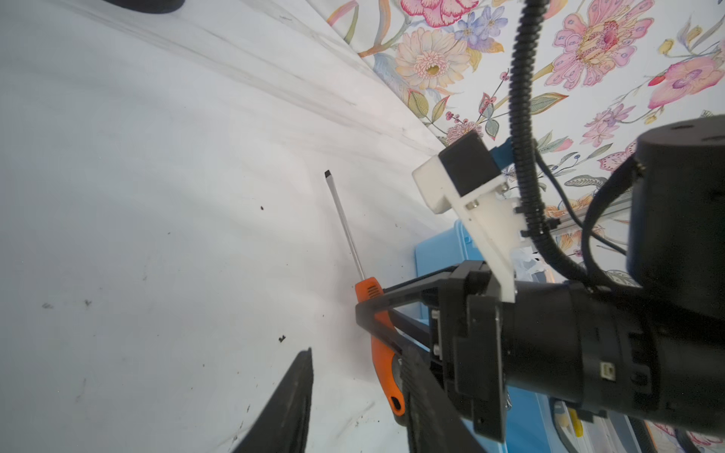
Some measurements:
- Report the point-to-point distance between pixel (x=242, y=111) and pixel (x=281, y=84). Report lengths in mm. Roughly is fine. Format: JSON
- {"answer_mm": 72}
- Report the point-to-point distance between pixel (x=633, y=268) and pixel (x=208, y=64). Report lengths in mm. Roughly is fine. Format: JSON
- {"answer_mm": 325}
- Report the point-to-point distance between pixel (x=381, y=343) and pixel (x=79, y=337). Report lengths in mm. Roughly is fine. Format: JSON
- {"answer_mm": 170}
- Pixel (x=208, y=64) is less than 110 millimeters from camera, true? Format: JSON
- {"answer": false}
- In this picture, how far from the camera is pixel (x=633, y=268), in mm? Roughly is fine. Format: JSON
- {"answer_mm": 114}
